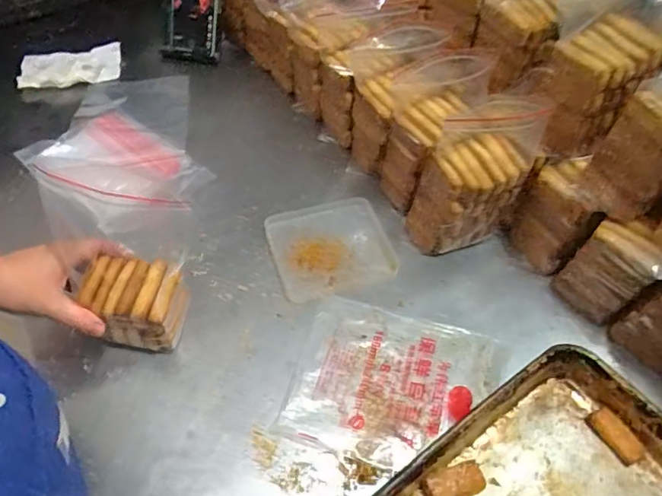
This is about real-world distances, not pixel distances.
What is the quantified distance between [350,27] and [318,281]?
0.383 meters

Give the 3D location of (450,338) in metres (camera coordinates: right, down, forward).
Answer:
(0.136, 0.103, 0.587)

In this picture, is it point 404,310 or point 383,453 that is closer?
point 383,453

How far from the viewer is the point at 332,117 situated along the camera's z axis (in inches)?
30.81

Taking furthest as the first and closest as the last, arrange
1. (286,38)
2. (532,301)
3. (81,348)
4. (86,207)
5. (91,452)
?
(286,38) > (86,207) > (532,301) > (81,348) > (91,452)

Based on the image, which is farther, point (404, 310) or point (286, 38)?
point (286, 38)

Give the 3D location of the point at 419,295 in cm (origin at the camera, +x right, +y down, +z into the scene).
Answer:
(10.8, 5.8, 62.9)

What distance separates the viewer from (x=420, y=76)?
24.57 inches

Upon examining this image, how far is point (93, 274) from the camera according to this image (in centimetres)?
54.2

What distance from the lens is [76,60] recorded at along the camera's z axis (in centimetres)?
84.6

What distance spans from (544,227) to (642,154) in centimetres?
14.6

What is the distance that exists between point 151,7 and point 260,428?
2.591 ft

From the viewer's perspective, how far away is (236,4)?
892mm

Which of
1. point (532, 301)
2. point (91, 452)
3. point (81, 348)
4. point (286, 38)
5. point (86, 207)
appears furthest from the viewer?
point (286, 38)

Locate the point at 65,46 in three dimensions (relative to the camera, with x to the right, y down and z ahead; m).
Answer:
(-0.471, -0.359, 0.915)

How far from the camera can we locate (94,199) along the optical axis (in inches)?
27.24

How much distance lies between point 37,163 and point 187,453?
476 millimetres

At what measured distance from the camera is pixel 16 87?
2.780 ft

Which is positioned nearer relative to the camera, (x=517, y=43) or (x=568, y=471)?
(x=568, y=471)

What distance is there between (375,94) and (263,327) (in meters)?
0.352

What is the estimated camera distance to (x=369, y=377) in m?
0.556

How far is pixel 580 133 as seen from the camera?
0.580 metres

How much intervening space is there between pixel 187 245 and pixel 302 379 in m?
0.230
